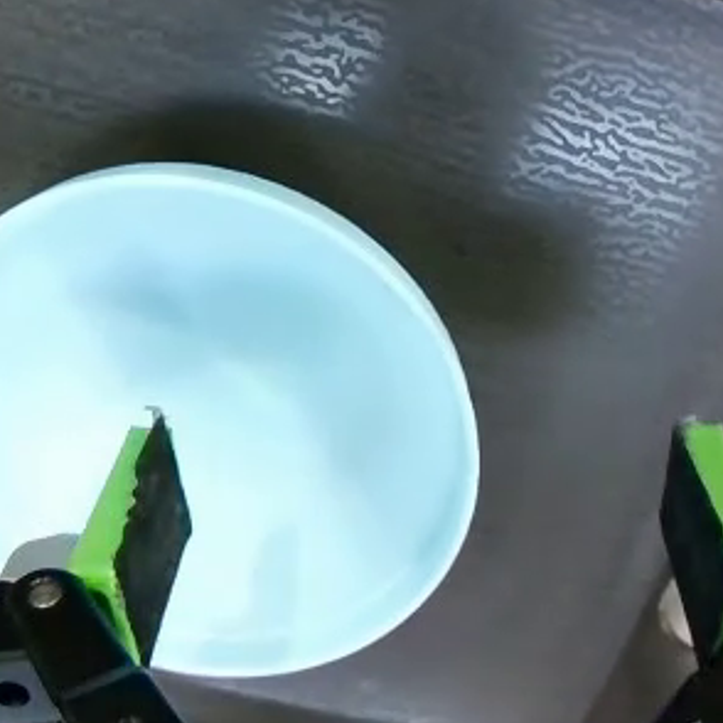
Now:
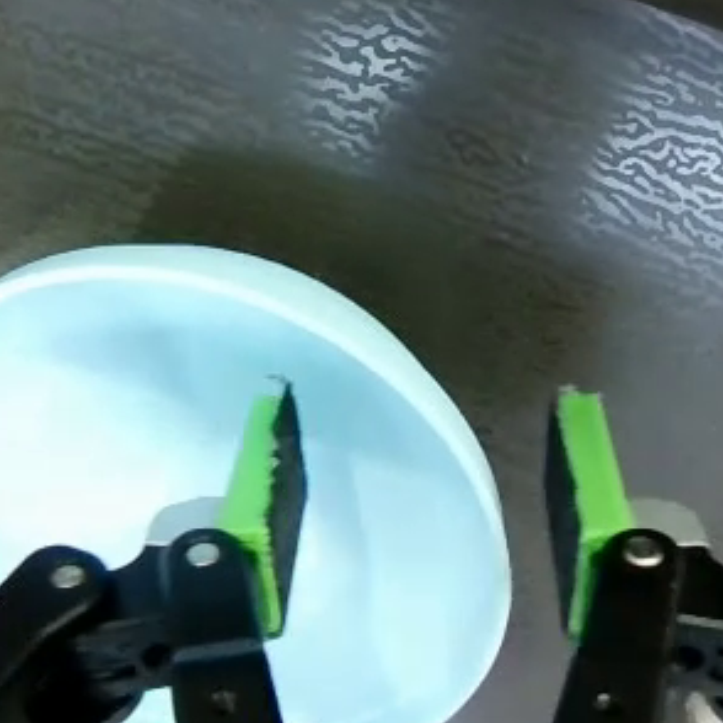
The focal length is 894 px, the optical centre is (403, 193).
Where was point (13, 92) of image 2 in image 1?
[17, 60]
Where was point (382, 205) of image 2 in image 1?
[345, 138]
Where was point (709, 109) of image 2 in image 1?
[623, 40]
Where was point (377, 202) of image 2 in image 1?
[341, 136]
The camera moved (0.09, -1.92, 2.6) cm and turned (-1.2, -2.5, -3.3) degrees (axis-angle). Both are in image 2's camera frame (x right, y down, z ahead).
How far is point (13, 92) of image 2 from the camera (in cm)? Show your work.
In image 1: (17, 60)
Lens distortion: too large to triangulate
Depth ≈ 17.2 cm
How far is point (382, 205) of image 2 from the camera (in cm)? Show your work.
In image 1: (345, 138)
Lens distortion: small
With the camera's turn undone = (345, 138) rotated by (1.2, 2.5, 3.3) degrees = (388, 117)
Disparity in y = 117 − 205 = -88 px
Pixels from centre = 117 − 193 = -76 px
Depth = (focal length × move down − pixels from centre × move ahead) / disparity = (894 × (-1.92) − (-76) × 2.6) / (-88) = (-1716.48 − (-197.6)) / (-88) = -1518.88 / (-88) = 17.3 cm
